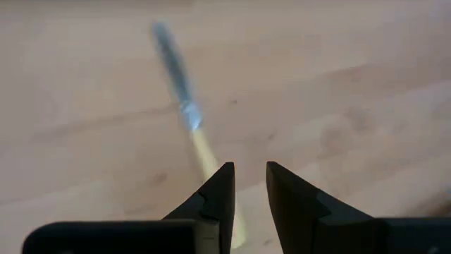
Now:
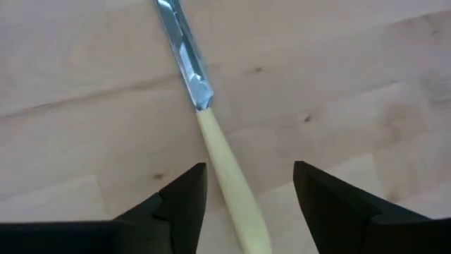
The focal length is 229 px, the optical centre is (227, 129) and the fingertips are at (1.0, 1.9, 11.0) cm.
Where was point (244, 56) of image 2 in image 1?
[223, 92]
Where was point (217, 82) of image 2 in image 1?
[204, 110]
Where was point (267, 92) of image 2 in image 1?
[240, 117]
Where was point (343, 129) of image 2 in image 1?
[296, 145]
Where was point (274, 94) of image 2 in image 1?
[245, 119]
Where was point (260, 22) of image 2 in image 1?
[235, 71]
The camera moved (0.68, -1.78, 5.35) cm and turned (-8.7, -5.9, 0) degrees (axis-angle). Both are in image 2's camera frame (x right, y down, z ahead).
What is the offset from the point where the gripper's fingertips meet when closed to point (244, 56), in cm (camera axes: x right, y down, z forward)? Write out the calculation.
Same point in image 1: (223, 92)
Lens distortion: small
With the camera's turn undone = (223, 92) rotated by (8.7, 5.9, 0) degrees = (247, 55)
Shift in x = 247 - 244 = 3 px, too small to triangulate
Depth ≈ 14.7 cm
Right of the camera = (x - centre x) · depth / focal length = (244 - 227) · 14.7 / 229 = 1.1 cm
Down from the camera = (y - centre y) · depth / focal length = (56 - 129) · 14.7 / 229 = -4.7 cm
Offset = (right, down, depth) - fingertips = (1.1, -4.7, 14.7) - (1.0, 1.9, 11.0) = (0.1, -6.6, 3.7) cm
Would closing now pinch that exact spot? no
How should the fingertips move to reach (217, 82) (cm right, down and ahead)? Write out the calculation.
Same point in image 1: (204, 110)
Lens distortion: small, but the parallax is too slight for a reliable depth
Depth ≈ 14.4 cm
Right of the camera = (x - centre x) · depth / focal length = (217 - 227) · 14.4 / 229 = -0.6 cm
Down from the camera = (y - centre y) · depth / focal length = (82 - 129) · 14.4 / 229 = -3.0 cm
Offset = (right, down, depth) - fingertips = (-0.6, -3.0, 14.4) - (1.0, 1.9, 11.0) = (-1.6, -4.9, 3.4) cm
Would closing now pinch that exact spot? no
